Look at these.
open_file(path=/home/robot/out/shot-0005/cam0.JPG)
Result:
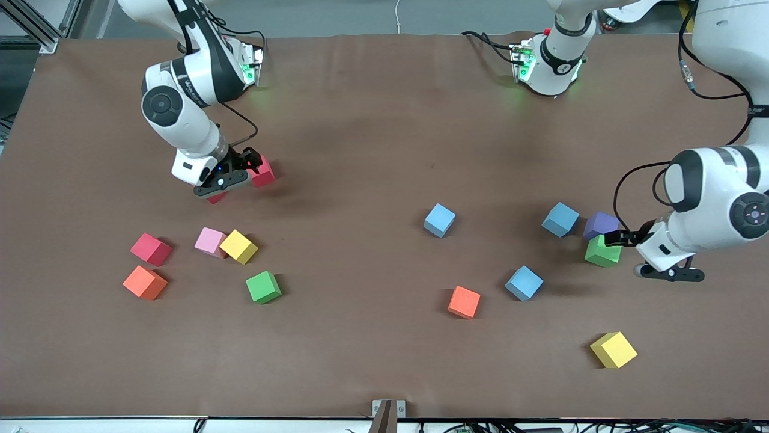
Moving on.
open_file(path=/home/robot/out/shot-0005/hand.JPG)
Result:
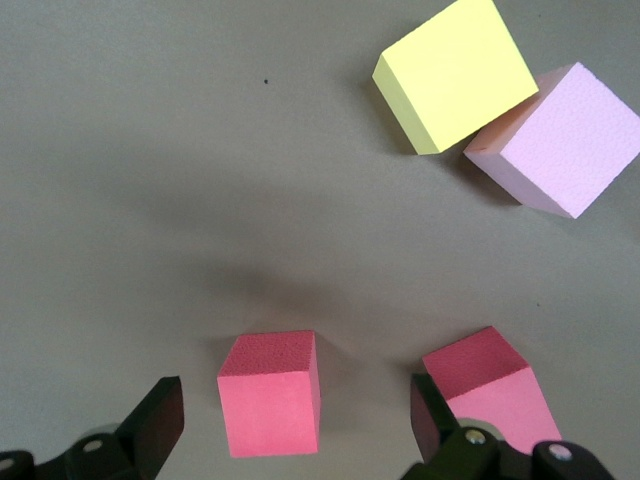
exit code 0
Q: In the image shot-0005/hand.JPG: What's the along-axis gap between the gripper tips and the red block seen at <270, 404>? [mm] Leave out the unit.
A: 78
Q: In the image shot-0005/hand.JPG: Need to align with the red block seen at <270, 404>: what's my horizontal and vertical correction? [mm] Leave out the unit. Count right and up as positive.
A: -22, -54
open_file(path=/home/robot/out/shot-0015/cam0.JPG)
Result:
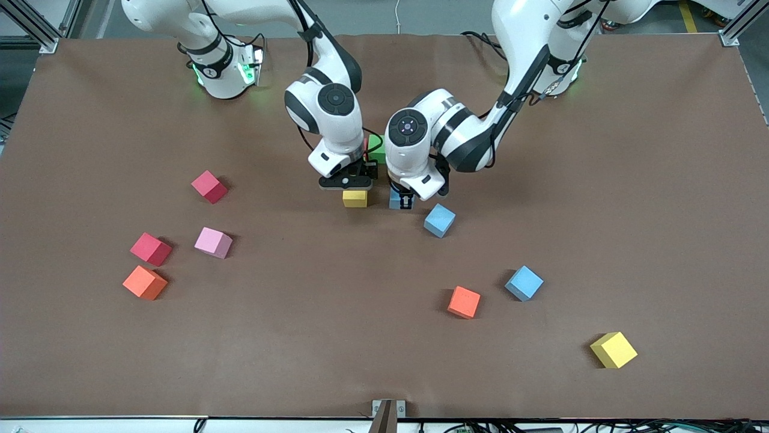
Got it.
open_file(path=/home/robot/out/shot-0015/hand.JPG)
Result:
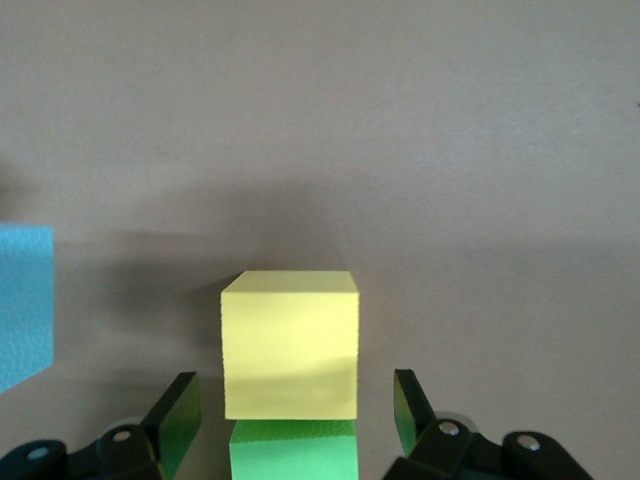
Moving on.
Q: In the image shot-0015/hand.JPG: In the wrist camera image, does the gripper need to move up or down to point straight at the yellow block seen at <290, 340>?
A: up
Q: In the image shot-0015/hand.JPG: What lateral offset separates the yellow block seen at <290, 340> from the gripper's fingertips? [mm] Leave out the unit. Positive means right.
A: -3
